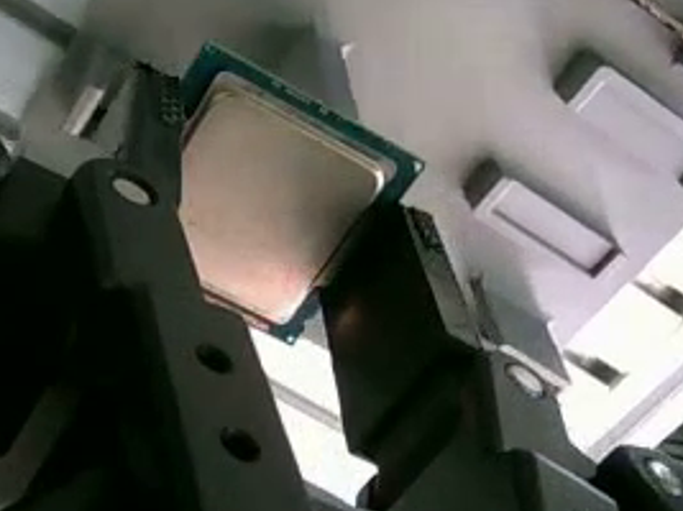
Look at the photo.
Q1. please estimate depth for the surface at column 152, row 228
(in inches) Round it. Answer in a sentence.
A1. Seen from the camera, the surface at column 152, row 228 lies at a depth of 4 inches.

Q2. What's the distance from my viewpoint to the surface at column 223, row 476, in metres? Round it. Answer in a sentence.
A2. The surface at column 223, row 476 lies at roughly 0.08 metres from the camera.

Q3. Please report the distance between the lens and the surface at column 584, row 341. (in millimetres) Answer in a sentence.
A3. The surface at column 584, row 341 has a depth from the camera of 415 millimetres.

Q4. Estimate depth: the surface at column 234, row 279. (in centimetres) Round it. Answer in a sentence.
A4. Seen from the camera, the surface at column 234, row 279 lies at a depth of 16 centimetres.

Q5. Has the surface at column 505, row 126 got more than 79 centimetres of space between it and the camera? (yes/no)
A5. No.

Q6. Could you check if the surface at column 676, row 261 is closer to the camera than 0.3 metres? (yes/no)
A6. No.

